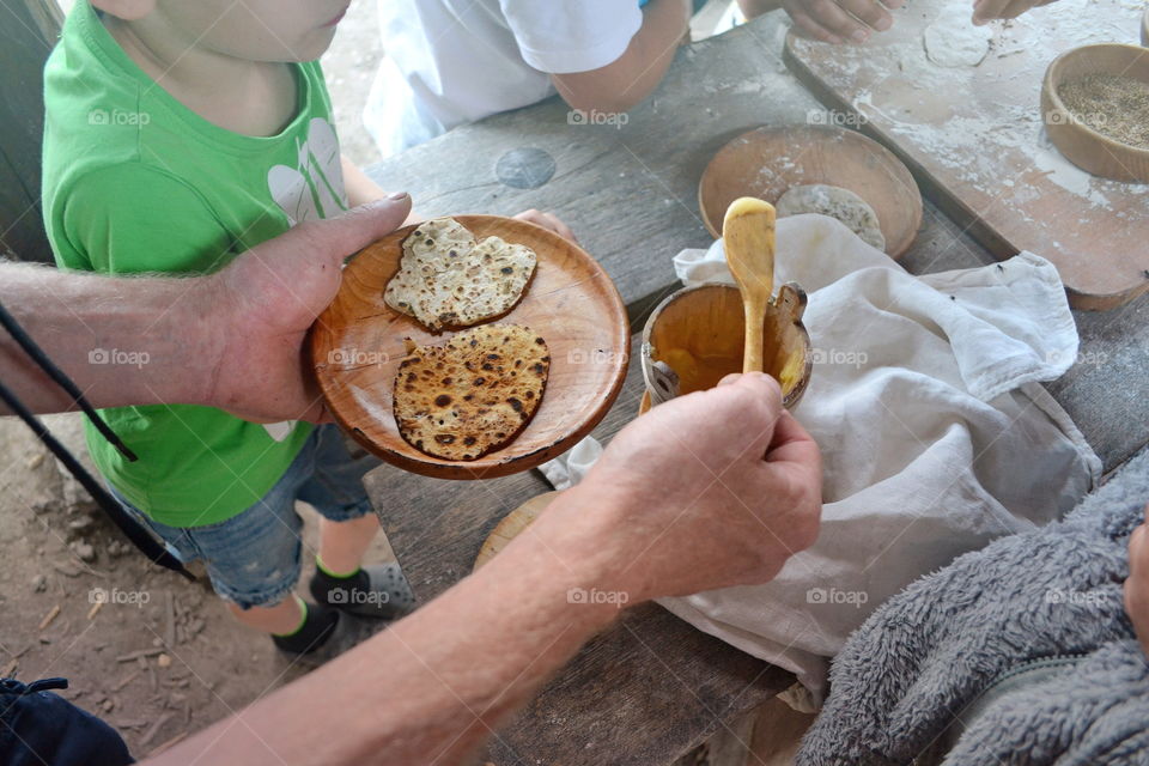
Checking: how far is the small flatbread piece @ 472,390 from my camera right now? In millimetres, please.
around 751mm
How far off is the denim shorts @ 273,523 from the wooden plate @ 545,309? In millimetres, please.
around 335mm
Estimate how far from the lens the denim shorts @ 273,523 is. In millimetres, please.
around 946mm
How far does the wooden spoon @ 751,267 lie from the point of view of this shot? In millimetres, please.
around 721mm
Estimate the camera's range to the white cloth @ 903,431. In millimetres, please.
around 771mm
